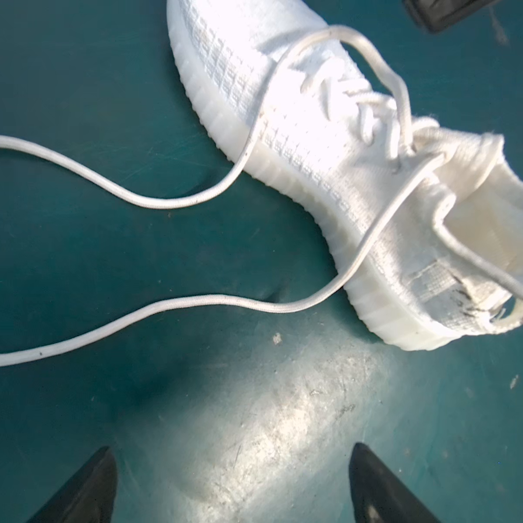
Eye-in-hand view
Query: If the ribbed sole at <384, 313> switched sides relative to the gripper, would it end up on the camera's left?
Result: yes
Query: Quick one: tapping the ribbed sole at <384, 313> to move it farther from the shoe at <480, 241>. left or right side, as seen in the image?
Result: right
